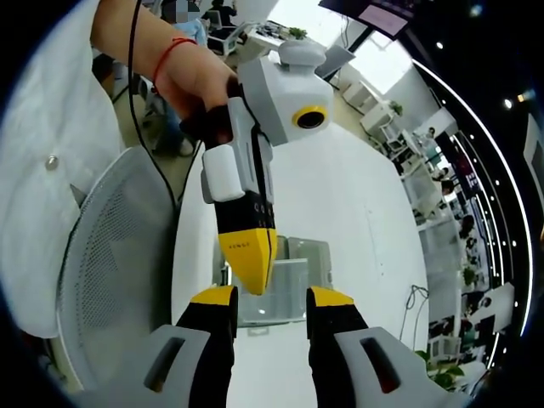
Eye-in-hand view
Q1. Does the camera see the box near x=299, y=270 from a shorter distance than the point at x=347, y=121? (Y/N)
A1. Y

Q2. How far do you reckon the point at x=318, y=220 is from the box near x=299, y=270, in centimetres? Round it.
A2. approx. 16 centimeters

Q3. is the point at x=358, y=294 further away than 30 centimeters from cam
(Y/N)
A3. Y

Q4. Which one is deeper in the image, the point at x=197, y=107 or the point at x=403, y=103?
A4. the point at x=403, y=103

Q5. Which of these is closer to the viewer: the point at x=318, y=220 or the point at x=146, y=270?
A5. the point at x=146, y=270

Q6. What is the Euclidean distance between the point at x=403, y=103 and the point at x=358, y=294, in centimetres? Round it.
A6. approx. 621 centimeters

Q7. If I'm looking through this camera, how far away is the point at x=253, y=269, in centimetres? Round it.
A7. approx. 11 centimeters

